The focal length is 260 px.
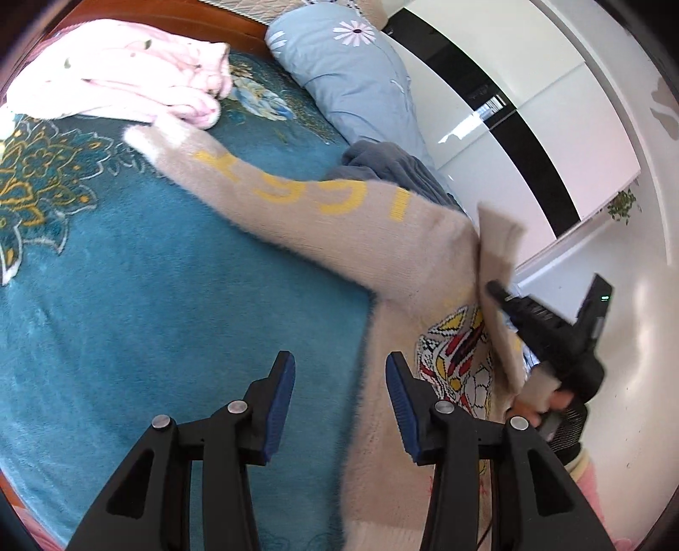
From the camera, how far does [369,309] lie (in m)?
0.263

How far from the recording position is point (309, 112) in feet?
1.783

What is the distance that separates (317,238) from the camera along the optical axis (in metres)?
0.226

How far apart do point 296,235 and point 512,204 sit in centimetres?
195.6

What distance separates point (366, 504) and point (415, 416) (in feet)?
0.404

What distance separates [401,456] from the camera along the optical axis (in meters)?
0.171

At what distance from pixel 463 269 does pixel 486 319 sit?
0.246 ft

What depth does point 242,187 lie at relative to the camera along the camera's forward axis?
212 mm

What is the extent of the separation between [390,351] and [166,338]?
7.19 inches

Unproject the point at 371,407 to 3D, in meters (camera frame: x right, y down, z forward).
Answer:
(0.025, 0.089, 0.184)

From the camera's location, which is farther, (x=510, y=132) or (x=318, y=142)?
(x=510, y=132)

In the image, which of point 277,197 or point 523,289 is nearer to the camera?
point 277,197

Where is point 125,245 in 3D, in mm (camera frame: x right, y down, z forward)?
(-136, -29, 124)

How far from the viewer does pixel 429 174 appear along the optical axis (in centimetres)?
40.6

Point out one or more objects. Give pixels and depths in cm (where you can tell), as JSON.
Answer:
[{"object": "beige sweater", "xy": [403, 271], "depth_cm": 25.8}, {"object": "teal blanket", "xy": [170, 297], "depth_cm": 13.6}, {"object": "white wardrobe", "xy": [509, 127], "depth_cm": 123.3}, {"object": "pink garment", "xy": [127, 81]}]

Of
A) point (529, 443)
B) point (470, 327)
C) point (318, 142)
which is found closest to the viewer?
point (529, 443)

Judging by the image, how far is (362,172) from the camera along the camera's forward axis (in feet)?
1.072

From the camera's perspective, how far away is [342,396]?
187 millimetres
